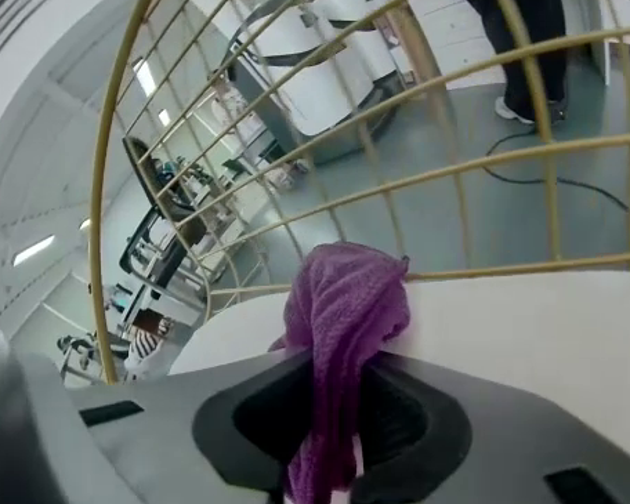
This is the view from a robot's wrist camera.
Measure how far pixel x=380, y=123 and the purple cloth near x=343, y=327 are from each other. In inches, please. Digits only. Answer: 56.8
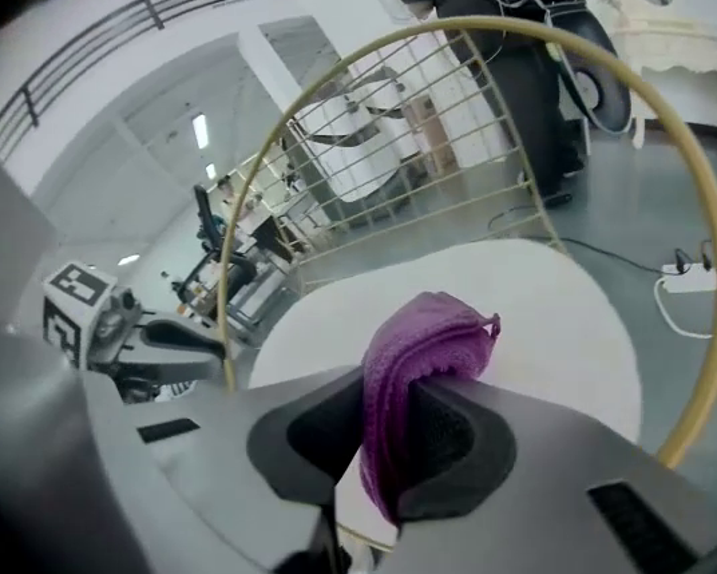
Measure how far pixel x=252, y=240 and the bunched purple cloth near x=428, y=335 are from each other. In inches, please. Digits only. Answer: 83.1
